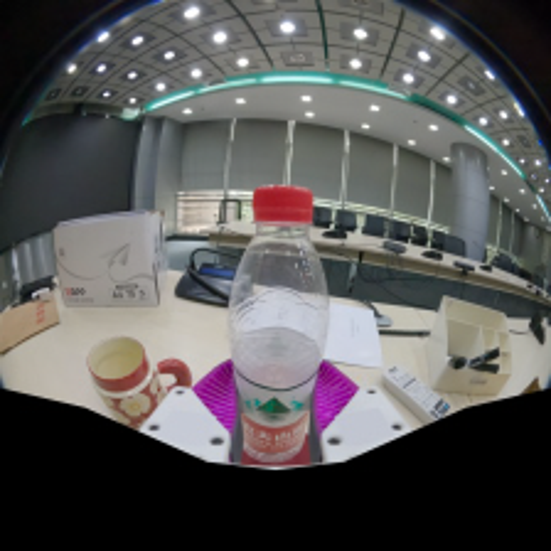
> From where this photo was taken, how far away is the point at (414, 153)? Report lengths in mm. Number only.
4126
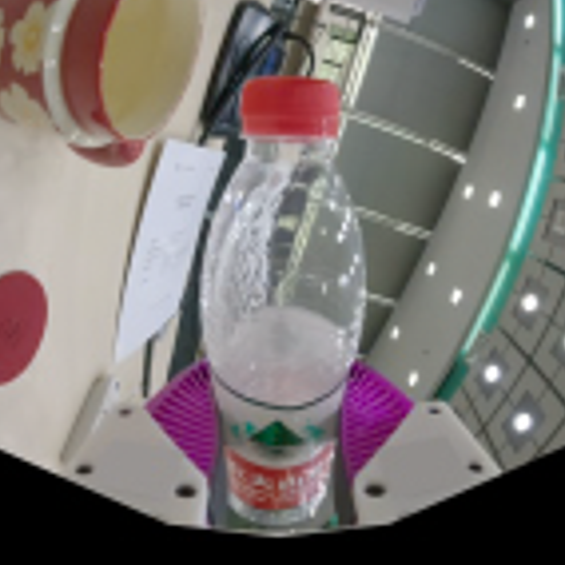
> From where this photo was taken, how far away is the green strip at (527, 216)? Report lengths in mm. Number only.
2721
